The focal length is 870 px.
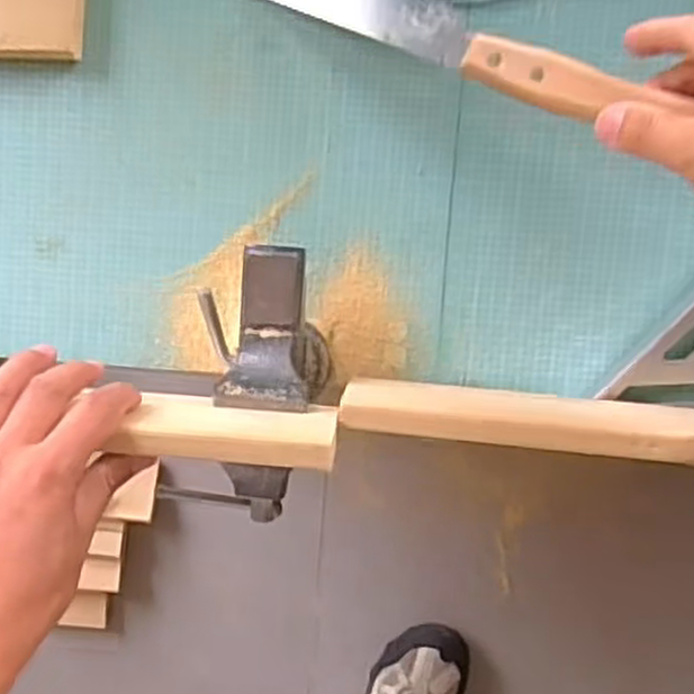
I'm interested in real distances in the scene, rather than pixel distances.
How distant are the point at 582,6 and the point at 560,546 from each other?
705mm

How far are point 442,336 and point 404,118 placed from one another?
0.137 meters

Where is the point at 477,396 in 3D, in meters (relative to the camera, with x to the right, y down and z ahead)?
(0.073, 0.030, 0.505)

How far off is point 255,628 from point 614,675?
18.05 inches

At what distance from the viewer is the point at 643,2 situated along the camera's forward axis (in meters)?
0.545

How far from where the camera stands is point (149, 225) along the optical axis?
22.26 inches

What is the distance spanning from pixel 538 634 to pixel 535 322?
2.180 feet

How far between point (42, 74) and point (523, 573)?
2.655 ft

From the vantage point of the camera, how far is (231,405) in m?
0.467

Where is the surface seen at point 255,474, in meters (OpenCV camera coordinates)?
(-0.052, 0.072, 0.478)

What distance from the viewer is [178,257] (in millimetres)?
565

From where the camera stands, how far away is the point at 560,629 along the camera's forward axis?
109.1cm

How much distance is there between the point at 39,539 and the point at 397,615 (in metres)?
0.801

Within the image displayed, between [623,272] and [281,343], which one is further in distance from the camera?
[623,272]

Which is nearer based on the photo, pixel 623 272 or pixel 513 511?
pixel 623 272

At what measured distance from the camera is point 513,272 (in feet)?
1.823

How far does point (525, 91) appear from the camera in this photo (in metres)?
0.483

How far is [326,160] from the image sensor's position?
55.7cm

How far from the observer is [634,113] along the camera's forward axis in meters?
0.429

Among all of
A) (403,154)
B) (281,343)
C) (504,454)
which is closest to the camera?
(281,343)

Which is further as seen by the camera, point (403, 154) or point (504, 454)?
point (504, 454)

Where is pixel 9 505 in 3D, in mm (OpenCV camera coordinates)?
(-153, 72, 377)

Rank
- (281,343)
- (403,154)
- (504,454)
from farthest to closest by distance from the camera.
(504,454) > (403,154) > (281,343)
